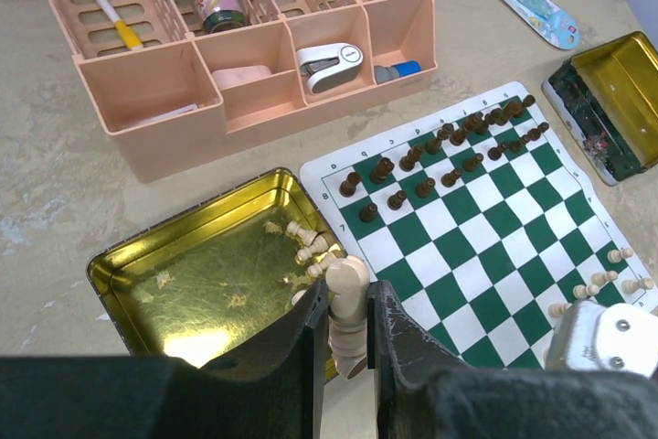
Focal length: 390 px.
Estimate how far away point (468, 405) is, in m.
0.032
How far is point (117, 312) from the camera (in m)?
0.285
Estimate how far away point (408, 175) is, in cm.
43.0
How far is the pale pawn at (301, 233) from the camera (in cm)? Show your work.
Physical size ~ 2.9 cm
Edge pixels: (287, 226), (314, 240)
Size in the image = sqrt((314 - 287)**2 + (240 - 226)**2) = 30 px
Depth = focal length * physical size / size in the image = 390 * 2.9 / 30 = 37.7 cm
